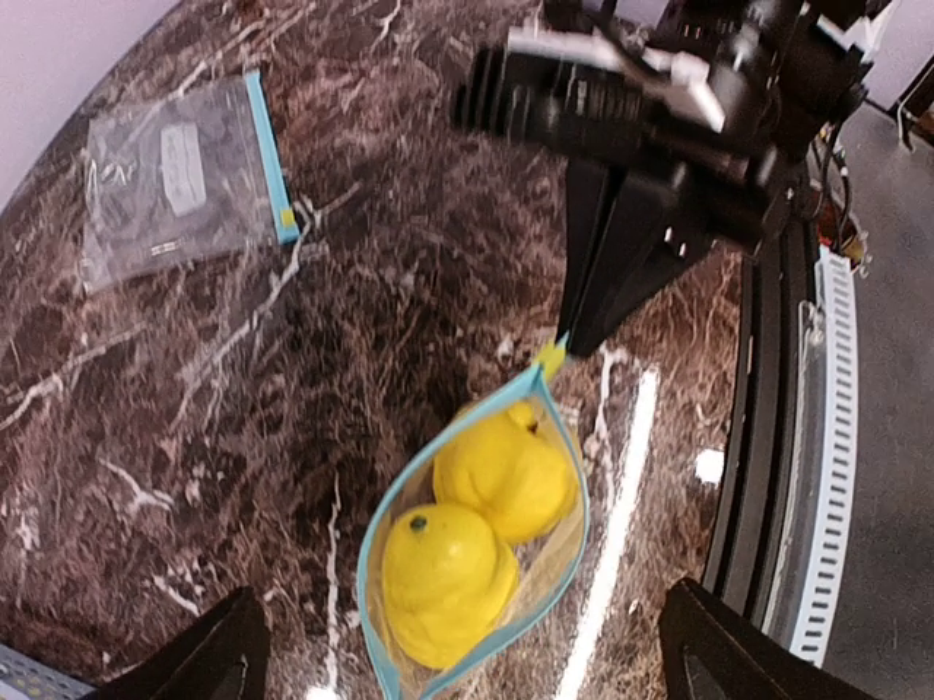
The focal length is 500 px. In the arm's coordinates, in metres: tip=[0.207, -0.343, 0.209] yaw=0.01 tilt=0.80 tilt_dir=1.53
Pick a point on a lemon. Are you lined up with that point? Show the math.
Lemon: at (448, 569)
Where the gripper would land if it went straight down: (452, 582)
Error right in the picture ≈ -0.002 m
Error up in the picture ≈ 0.005 m
Picture right, in the arm's axes = (cos(yaw), sin(yaw)) = (cos(0.01), sin(0.01)) = (1.000, 0.010)
Picture up, in the arm's axes = (-sin(yaw), cos(yaw)) = (-0.010, 1.000)
Move = error right × picture right + error up × picture up = -0.002 × (1.000, 0.010) + 0.005 × (-0.010, 1.000) = (-0.002, 0.005) m
Target = tip + move = (0.207, -0.343) + (-0.002, 0.005) = (0.205, -0.338) m
Distance to move = √((-0.002)² + 0.005²) = 0.005 m
Lined up (within 0.02 m)? 0.005 < 0.02, so yes
